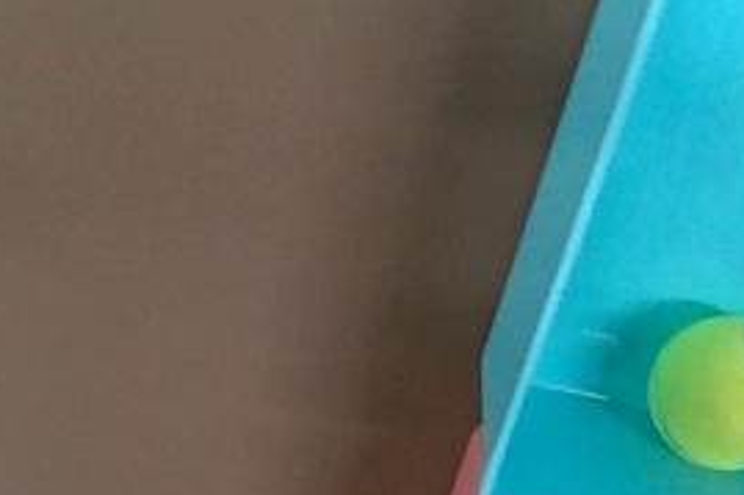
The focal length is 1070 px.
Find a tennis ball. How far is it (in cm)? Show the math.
Pixel: (728, 394)
Opposite edges: (731, 313), (731, 471)
Apparent span = 471 - 313 = 158 px
Physical span ~ 6.7 cm
Distance from the camera = focal length * physical span / apparent span = 1070 * 6.7 / 158 = 45.4 cm
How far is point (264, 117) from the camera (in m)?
0.442
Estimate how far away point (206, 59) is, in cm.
43.1
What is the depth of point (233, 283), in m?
0.477
